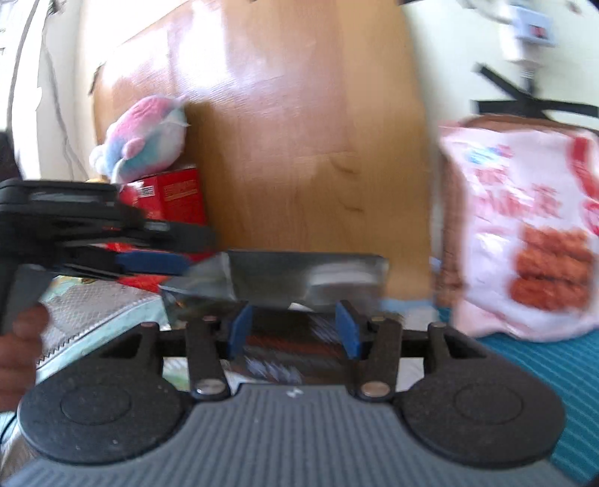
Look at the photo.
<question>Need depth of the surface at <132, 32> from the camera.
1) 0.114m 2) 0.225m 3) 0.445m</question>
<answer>3) 0.445m</answer>
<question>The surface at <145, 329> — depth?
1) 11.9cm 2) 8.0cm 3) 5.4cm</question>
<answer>2) 8.0cm</answer>
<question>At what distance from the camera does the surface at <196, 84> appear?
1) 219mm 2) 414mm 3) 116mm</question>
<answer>2) 414mm</answer>
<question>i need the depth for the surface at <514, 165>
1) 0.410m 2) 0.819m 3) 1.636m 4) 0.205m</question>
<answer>4) 0.205m</answer>
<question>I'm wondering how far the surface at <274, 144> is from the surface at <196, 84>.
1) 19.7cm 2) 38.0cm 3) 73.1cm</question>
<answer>1) 19.7cm</answer>
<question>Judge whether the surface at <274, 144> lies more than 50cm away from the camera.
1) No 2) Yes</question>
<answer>1) No</answer>
